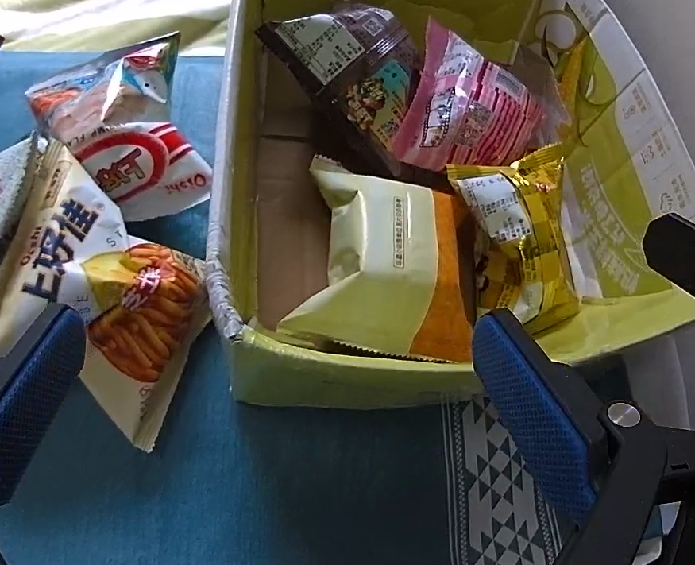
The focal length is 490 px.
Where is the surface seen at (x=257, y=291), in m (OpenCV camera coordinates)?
(-0.050, 0.005, 0.274)

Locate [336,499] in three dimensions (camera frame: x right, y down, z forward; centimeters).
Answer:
(-0.3, 11.9, 24.9)

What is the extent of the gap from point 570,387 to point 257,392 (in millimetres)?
157

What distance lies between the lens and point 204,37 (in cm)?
56.6

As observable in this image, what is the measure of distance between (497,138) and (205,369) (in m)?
0.22

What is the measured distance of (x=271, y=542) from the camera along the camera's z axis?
233mm

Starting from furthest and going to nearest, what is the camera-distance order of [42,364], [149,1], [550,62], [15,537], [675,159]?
[149,1]
[550,62]
[675,159]
[15,537]
[42,364]

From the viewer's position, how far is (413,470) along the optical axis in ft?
0.86

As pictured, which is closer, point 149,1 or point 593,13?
point 593,13

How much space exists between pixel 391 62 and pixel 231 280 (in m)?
0.18

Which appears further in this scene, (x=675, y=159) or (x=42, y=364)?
(x=675, y=159)

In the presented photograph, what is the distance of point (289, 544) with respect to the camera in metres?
0.23

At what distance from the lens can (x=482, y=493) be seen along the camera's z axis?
263 mm

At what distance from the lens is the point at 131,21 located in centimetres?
54.2

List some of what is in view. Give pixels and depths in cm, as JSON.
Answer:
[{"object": "gold snack bag", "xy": [516, 234], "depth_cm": 25.5}, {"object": "red-white bag", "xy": [139, 174], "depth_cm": 24.1}, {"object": "blue-clothed table", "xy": [250, 500], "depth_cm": 24.0}, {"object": "pink bag", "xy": [472, 102], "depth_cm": 27.5}, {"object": "cream-and-orange bag", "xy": [385, 269], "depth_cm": 22.9}, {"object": "dark brown bag", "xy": [345, 63], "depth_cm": 26.1}]

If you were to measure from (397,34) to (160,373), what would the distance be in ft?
0.76

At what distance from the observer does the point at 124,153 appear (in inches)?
9.15

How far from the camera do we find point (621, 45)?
0.26m
